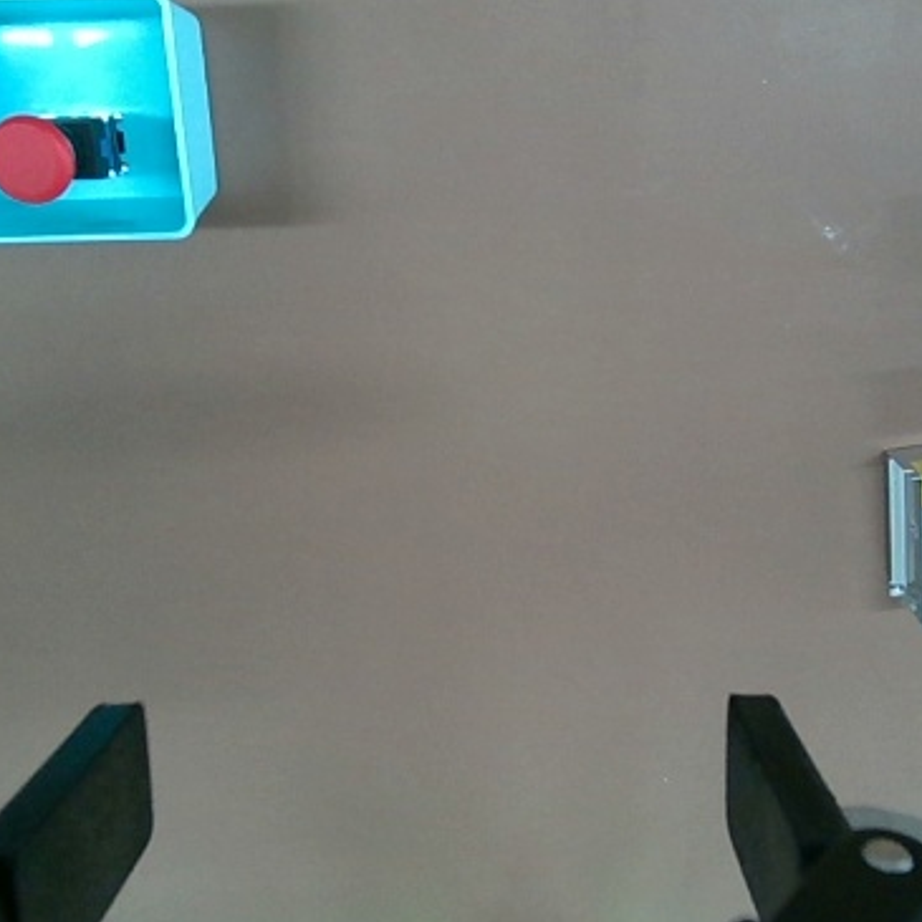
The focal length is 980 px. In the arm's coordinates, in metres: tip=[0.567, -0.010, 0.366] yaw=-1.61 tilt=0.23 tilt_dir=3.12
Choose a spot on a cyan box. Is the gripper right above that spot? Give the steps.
Cyan box: at (188, 117)
Where the gripper would land: (481, 252)
Error right in the image ≈ -0.129 m
Error up in the image ≈ 0.078 m
Image right, in the arm's axes = (cos(yaw), sin(yaw)) = (cos(-1.61), sin(-1.61)) = (-0.039, -0.999)
Image up, in the arm's axes = (-sin(yaw), cos(yaw)) = (0.999, -0.039)
Move = error right × image right + error up × image up = -0.129 × (-0.039, -0.999) + 0.078 × (0.999, -0.039) = (0.083, 0.126) m
Goal = tip + move = (0.567, -0.010) + (0.083, 0.126) = (0.650, 0.116) m
Distance to move = √(0.083² + 0.126²) = 0.151 m
Lined up (within 0.02 m)? 0.151 ≥ 0.02, so no
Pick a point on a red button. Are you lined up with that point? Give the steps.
Red button: at (23, 157)
Where the gripper would land: (481, 252)
Error right in the image ≈ -0.193 m
Error up in the image ≈ 0.064 m
Image right, in the arm's axes = (cos(yaw), sin(yaw)) = (cos(-1.61), sin(-1.61)) = (-0.039, -0.999)
Image up, in the arm's axes = (-sin(yaw), cos(yaw)) = (0.999, -0.039)
Move = error right × image right + error up × image up = -0.193 × (-0.039, -0.999) + 0.064 × (0.999, -0.039) = (0.071, 0.190) m
Goal = tip + move = (0.567, -0.010) + (0.071, 0.190) = (0.638, 0.180) m
Distance to move = √(0.071² + 0.190²) = 0.203 m
Lined up (within 0.02 m)? 0.203 ≥ 0.02, so no
